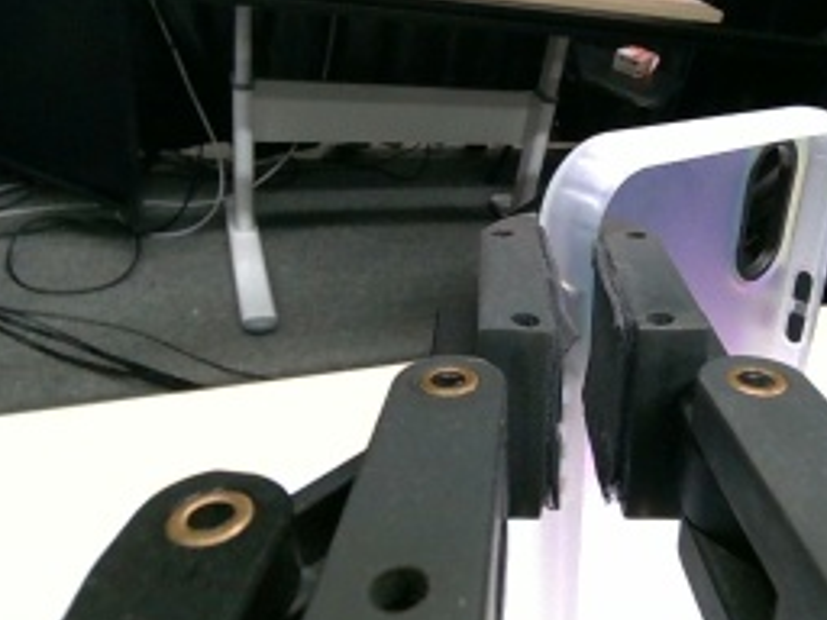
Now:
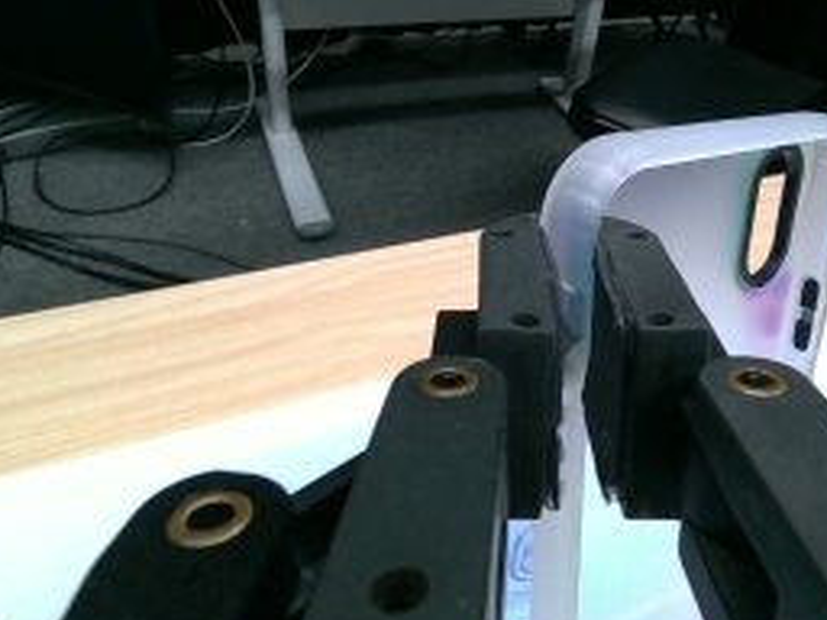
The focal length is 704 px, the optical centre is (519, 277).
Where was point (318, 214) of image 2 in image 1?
[264, 310]
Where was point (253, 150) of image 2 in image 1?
[216, 244]
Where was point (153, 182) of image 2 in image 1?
[117, 268]
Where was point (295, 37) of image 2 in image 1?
[265, 147]
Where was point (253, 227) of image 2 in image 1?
[203, 317]
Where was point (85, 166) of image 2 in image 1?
[56, 248]
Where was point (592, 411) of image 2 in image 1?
on the gripper
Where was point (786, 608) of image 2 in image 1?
on the gripper
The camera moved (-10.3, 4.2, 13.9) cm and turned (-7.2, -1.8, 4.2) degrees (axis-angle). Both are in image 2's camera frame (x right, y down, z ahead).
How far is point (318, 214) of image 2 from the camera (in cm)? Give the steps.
Match in image 1: (264, 310)
Lens distortion: small
Without the rotation = (264, 310) rotated by (7.2, 1.8, -4.2) degrees = (288, 239)
Shift in x = 288 - 318 = -30 px
Pixels from centre = 288 - 519 = -231 px
Depth = (focal length * move right - pixels from centre * move ahead) / shift = (704 * (-10.3) - (-231) * 13.9) / (-30) = (-7251.2 - (-3210.9)) / (-30) = -4040.3 / (-30) = 134.7 cm
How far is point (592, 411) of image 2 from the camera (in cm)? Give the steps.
Match in image 1: it moves with the camera, so can't triangulate
Estimated depth ≈ 10.1 cm
